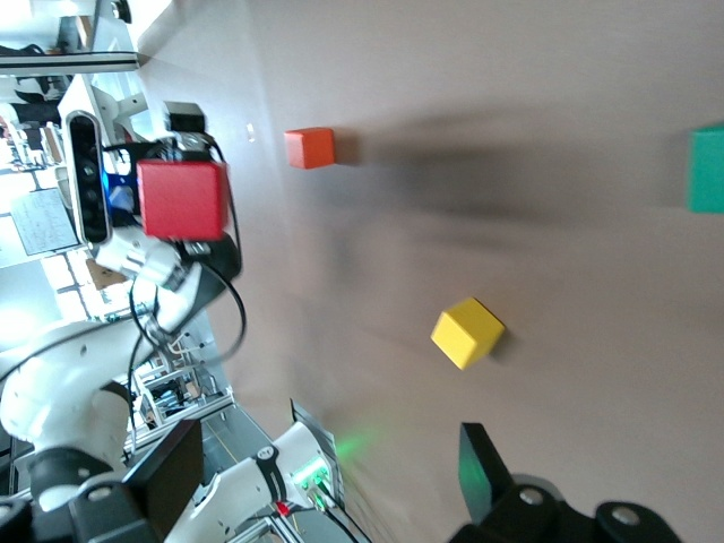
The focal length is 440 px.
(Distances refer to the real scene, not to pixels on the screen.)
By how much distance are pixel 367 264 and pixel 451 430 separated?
255 millimetres

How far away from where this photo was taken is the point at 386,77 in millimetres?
489

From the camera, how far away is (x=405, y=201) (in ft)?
1.726

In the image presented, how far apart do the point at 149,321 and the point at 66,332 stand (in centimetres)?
15.8

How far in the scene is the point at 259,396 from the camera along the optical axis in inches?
49.61

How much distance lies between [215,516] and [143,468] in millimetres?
880

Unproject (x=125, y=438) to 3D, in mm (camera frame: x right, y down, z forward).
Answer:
(-360, 248, 652)

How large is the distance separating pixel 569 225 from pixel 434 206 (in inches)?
6.15

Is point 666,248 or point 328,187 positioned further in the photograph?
point 328,187

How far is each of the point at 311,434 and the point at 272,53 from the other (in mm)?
804

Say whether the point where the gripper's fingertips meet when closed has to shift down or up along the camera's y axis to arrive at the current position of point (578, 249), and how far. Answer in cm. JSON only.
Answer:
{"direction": "up", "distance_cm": 8.0}

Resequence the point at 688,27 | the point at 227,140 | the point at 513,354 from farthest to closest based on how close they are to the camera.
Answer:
the point at 227,140
the point at 513,354
the point at 688,27

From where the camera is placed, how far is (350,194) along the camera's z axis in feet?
2.004

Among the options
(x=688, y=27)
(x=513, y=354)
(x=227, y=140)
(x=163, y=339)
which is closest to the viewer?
(x=688, y=27)

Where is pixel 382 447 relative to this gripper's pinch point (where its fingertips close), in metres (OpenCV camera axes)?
(0.042, 0.244, 0.598)

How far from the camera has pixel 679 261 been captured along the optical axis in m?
0.313

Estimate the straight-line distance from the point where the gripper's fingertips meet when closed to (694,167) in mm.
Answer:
245

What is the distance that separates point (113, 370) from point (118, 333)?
0.051 meters

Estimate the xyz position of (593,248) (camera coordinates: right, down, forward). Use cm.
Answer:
(18.9, -2.1, 36.1)

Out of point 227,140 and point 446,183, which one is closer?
point 446,183

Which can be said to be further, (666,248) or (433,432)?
(433,432)

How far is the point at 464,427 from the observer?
142mm

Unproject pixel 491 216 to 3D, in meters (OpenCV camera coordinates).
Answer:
(0.125, -0.056, 0.432)

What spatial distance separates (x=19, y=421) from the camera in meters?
0.569

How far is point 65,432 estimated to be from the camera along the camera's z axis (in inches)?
22.99

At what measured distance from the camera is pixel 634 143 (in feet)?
1.026

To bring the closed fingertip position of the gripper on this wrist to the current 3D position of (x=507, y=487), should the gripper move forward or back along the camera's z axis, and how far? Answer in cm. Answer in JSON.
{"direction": "back", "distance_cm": 5.1}
